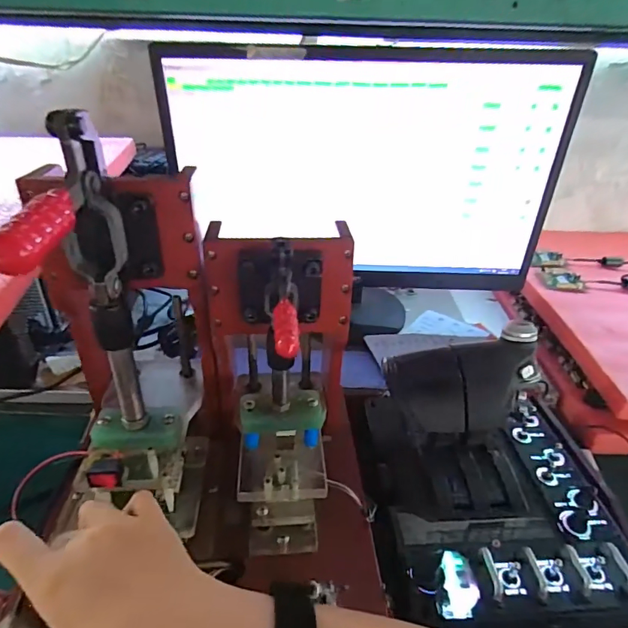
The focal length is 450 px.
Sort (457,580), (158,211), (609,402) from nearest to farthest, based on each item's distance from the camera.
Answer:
(158,211) → (457,580) → (609,402)

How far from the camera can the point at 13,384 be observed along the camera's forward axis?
0.54 meters

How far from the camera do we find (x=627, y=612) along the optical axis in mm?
320

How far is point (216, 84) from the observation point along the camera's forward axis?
20.73 inches

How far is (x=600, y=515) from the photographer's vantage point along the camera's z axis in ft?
1.21

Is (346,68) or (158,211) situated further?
(346,68)

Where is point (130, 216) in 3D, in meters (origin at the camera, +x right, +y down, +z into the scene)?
(-0.117, -0.062, 0.284)

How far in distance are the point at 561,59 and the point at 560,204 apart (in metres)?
0.43

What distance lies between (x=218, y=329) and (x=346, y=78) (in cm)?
34.8

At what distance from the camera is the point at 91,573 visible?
0.23 meters

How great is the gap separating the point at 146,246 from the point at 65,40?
2.126 feet

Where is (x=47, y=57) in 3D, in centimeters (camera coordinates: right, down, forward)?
(-42.6, -41.0, 71.3)

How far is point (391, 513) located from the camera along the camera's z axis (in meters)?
0.38

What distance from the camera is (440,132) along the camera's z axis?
558 millimetres

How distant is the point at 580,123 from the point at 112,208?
833mm

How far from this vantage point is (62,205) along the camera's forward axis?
21.5 cm

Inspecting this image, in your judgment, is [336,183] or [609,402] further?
[336,183]

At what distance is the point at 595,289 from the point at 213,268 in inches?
23.48

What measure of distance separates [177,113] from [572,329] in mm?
577

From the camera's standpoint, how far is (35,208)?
201 millimetres

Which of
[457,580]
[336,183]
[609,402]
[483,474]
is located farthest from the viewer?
[336,183]

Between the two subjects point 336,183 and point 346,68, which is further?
point 336,183

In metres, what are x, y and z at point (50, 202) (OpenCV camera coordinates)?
(-0.124, -0.053, 0.211)
